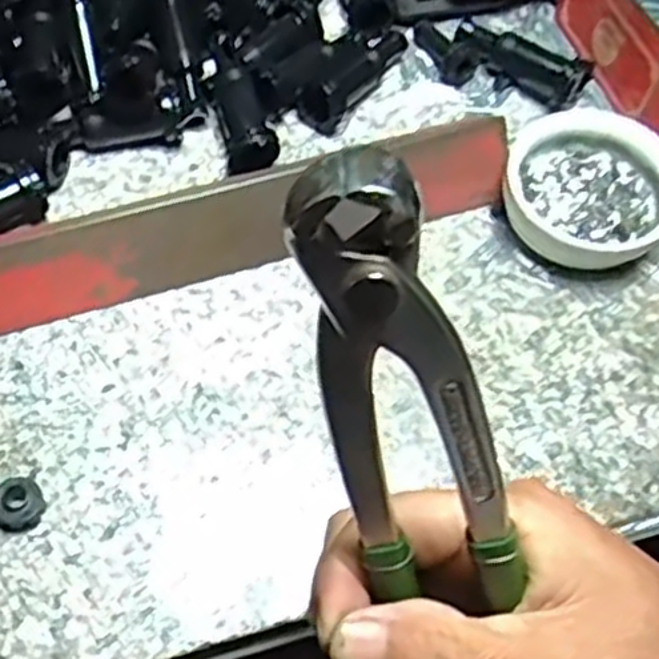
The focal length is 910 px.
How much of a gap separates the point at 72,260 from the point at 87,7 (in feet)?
0.413

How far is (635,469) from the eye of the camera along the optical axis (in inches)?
14.54

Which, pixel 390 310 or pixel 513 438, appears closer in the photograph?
pixel 390 310

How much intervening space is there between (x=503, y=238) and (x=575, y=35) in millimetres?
143

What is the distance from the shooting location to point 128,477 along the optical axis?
34.2 centimetres

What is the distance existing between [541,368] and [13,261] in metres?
0.222

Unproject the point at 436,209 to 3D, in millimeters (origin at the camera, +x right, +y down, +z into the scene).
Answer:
(47, -53, 431)

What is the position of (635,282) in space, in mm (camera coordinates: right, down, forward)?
(130, -18, 418)

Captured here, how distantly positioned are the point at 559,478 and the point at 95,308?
201 mm

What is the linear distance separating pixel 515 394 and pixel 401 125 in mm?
150

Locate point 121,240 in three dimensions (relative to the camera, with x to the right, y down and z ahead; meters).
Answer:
(-0.088, -0.037, 0.381)

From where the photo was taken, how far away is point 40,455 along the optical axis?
0.342 meters

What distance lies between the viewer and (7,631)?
0.996ft

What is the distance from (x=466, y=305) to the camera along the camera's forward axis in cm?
40.2

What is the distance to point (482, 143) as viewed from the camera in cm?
43.2

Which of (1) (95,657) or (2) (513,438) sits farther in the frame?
(2) (513,438)

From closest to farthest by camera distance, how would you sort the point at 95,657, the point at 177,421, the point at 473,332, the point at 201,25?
the point at 95,657, the point at 177,421, the point at 473,332, the point at 201,25

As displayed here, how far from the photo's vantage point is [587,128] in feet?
1.425

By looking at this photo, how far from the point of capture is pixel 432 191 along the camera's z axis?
430 mm

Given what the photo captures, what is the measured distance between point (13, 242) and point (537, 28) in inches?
11.56

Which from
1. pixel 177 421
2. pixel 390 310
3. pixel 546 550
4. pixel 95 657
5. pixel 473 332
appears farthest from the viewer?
pixel 473 332

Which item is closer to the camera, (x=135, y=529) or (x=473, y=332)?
(x=135, y=529)

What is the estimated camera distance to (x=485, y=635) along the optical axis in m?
0.228
